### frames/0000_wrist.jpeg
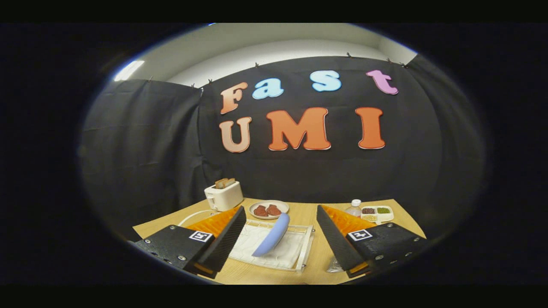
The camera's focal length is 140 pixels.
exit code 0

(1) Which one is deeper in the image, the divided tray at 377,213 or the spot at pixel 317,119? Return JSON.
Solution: {"answer": "spot at pixel 317,119"}
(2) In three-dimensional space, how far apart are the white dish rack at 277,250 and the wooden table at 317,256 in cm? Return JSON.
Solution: {"answer_cm": 12.9}
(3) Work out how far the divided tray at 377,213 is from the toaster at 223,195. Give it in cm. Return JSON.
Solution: {"answer_cm": 72.8}
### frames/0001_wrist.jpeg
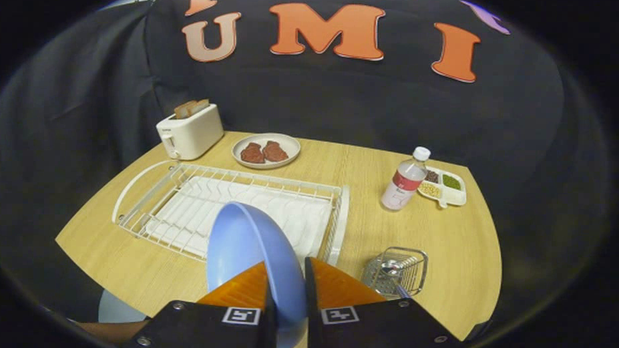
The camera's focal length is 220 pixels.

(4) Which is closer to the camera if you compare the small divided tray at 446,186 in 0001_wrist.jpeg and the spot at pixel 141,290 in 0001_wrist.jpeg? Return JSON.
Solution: {"answer": "spot at pixel 141,290 in 0001_wrist.jpeg"}
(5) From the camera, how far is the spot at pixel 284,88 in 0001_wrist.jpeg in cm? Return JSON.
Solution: {"answer_cm": 66.6}
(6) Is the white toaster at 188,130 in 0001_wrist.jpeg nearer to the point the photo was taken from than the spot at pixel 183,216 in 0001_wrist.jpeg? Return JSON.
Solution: {"answer": false}
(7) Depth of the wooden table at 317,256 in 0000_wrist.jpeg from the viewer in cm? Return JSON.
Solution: {"answer_cm": 31.6}
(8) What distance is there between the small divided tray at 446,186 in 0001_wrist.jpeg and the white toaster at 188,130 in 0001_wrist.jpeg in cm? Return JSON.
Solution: {"answer_cm": 74.2}
